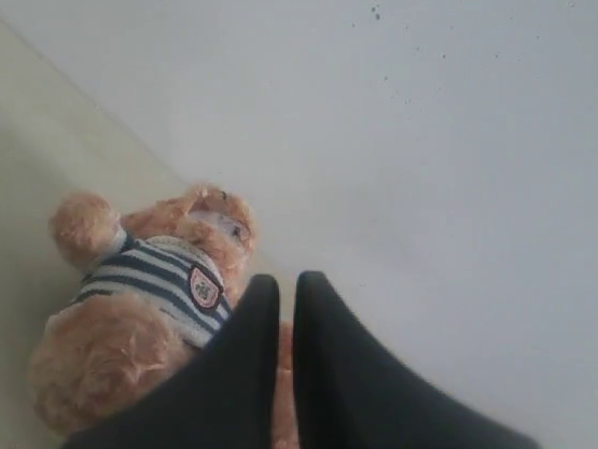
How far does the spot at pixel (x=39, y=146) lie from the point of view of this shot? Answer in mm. 496
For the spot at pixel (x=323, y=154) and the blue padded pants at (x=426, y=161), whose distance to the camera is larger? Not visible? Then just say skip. skip
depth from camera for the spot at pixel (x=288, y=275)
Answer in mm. 777
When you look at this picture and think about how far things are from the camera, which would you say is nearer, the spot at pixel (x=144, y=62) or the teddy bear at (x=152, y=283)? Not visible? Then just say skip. teddy bear at (x=152, y=283)
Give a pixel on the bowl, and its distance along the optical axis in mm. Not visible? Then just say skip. skip
